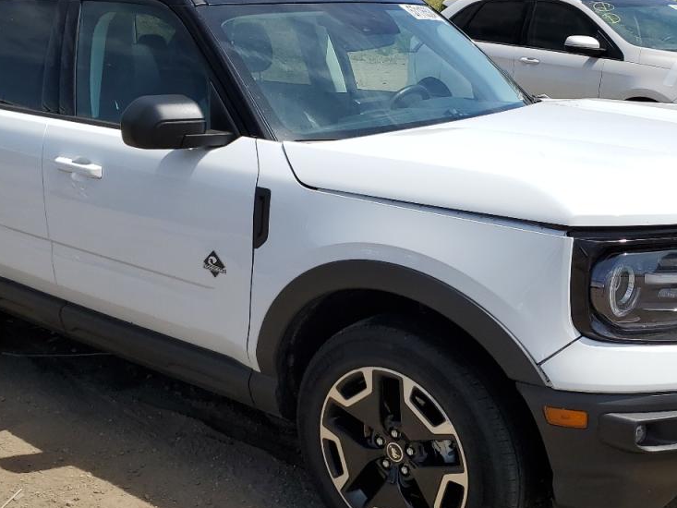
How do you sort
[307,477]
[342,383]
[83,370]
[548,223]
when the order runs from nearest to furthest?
[548,223], [342,383], [307,477], [83,370]

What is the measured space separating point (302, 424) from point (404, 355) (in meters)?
0.57

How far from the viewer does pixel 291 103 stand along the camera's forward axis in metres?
3.48

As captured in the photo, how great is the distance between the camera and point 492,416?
9.22 ft

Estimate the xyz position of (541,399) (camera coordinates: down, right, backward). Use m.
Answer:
(0.40, 0.56, -2.69)

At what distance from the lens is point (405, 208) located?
2.93 m

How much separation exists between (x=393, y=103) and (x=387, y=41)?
0.47m

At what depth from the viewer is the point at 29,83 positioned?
4.28 m

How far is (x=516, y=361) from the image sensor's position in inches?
107

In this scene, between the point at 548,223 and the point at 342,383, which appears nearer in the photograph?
the point at 548,223

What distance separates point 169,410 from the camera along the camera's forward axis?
14.7 ft

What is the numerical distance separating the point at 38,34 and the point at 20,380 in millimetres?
1738

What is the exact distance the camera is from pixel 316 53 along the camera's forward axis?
12.2 feet

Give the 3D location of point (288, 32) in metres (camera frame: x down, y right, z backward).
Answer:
(-0.85, -0.19, -3.72)

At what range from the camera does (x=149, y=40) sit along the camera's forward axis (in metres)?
3.79

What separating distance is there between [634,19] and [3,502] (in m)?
7.68

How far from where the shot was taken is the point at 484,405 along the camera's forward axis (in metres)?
2.82

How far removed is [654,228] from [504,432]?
72 centimetres

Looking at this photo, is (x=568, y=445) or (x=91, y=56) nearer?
(x=568, y=445)

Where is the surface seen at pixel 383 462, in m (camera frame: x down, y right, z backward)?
(0.68, 0.15, -3.17)

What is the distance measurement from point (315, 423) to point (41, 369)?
2276 millimetres

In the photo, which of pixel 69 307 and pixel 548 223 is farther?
pixel 69 307

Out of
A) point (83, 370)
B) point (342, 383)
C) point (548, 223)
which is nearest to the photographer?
point (548, 223)
